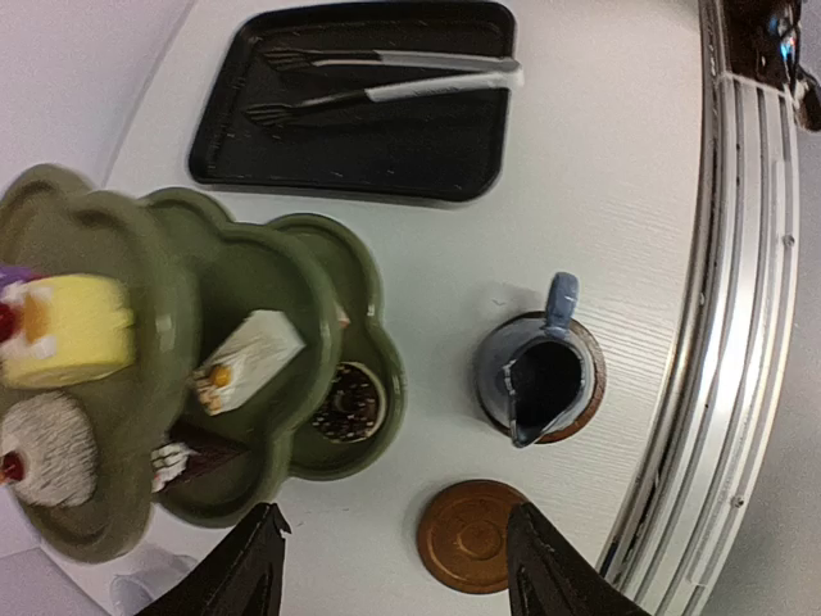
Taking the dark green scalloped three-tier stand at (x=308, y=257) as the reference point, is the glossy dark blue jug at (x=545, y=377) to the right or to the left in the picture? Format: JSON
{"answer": "right"}

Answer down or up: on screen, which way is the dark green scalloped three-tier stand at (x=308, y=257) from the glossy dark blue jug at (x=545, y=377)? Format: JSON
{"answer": "up"}

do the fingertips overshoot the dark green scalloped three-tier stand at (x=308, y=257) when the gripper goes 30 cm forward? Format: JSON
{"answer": true}

